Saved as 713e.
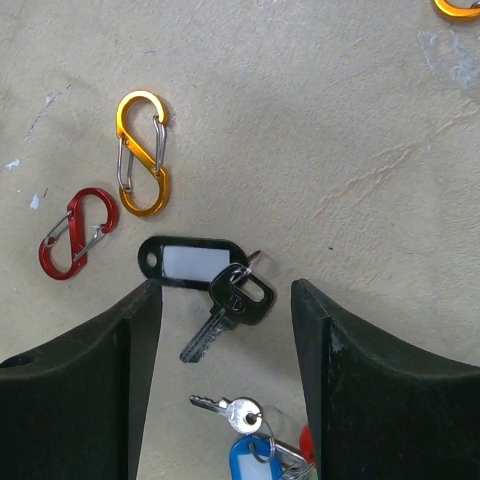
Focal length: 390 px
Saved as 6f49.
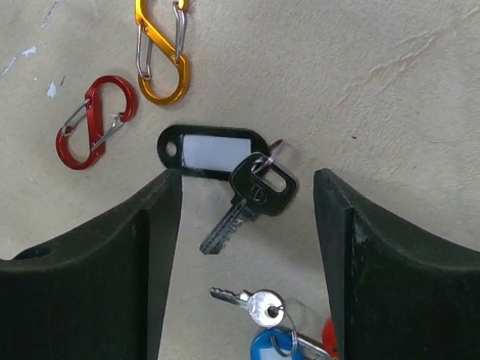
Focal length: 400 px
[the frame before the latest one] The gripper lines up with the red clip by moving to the left.
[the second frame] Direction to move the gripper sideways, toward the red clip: left.
